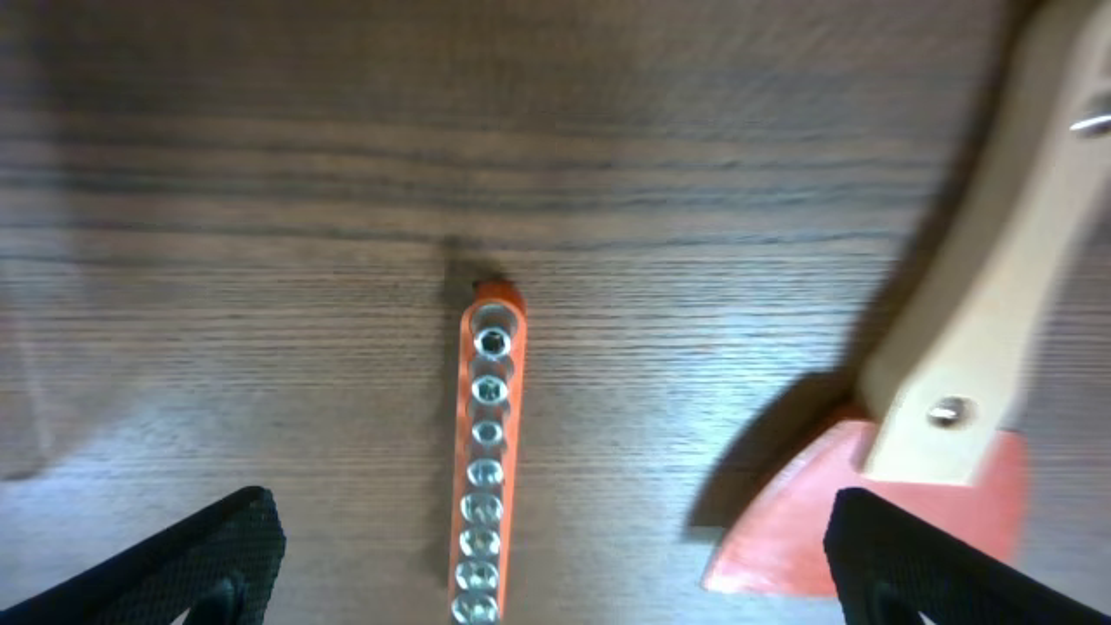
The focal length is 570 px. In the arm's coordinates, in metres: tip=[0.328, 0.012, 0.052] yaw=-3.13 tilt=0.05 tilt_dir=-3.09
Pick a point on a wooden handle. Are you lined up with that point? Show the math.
Wooden handle: at (943, 381)
Going straight down, the gripper lands at: (539, 343)
Offset right in the picture ≈ 0.103 m
Offset up in the picture ≈ -0.005 m
Picture right, in the arm's axes = (cos(yaw), sin(yaw)) = (cos(-3.13), sin(-3.13)) = (-1.000, -0.012)
Picture up, in the arm's axes = (-sin(yaw), cos(yaw)) = (0.012, -1.000)
Move = offset right × picture right + offset up × picture up = 0.103 × (-1.000, -0.012) + (-0.005) × (0.012, -1.000) = (-0.103, 0.004) m
Target = tip + move = (0.328, 0.012) + (-0.103, 0.004) = (0.225, 0.016) m
Length of the move = √((-0.103)² + 0.004²) = 0.103 m
Lined up (within 0.02 m)? 0.103 ≥ 0.02, so no
